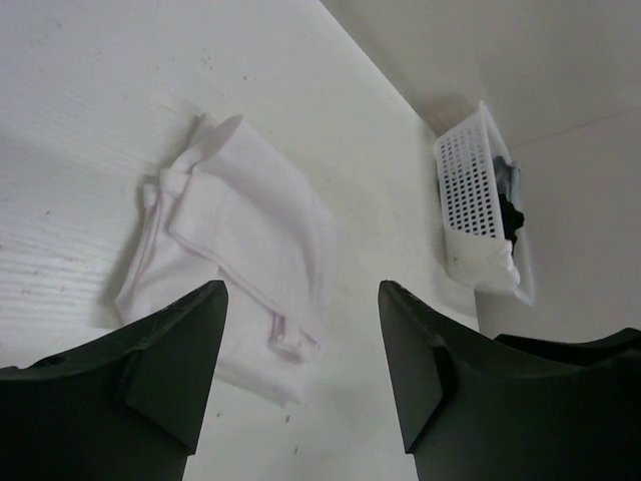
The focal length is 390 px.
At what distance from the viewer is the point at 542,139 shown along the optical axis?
0.831 meters

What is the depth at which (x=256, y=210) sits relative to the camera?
319mm

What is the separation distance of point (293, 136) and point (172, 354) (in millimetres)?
325

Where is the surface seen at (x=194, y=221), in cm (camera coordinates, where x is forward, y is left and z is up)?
(26.9, 8.2, 1.7)

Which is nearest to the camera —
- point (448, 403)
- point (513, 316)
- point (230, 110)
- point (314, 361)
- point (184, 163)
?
point (448, 403)

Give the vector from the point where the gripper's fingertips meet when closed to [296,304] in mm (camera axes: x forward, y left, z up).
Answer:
(178, 9, -32)

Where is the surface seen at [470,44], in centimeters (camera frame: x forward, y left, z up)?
(59.9, -24.3, 31.2)

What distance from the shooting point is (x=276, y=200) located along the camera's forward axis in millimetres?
316

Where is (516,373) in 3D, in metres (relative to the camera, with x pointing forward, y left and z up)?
(0.061, -0.032, -0.020)

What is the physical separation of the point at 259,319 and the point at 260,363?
3.3 centimetres

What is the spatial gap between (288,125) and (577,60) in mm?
534

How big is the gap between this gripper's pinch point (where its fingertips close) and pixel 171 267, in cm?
13.8

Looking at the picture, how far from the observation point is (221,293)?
6.00 inches

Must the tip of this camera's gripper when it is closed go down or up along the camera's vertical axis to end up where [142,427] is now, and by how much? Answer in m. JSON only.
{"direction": "down", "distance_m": 0.022}

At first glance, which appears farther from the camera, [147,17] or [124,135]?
[147,17]

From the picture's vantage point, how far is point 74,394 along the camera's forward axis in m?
0.059

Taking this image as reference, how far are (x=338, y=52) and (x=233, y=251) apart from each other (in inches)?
13.58

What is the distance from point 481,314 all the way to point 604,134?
16.76 inches

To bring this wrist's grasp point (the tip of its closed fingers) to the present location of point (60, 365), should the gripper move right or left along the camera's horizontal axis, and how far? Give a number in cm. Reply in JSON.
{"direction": "left", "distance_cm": 4.3}

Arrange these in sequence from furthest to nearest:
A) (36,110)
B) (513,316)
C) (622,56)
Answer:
1. (513,316)
2. (622,56)
3. (36,110)

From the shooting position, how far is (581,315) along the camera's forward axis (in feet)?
2.343

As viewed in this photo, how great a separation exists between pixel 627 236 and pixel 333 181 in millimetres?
609

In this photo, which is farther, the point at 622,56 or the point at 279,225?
the point at 622,56

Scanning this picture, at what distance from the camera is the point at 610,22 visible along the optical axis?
0.550m

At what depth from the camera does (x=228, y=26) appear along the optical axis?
34.5 centimetres

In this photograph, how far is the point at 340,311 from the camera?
402mm
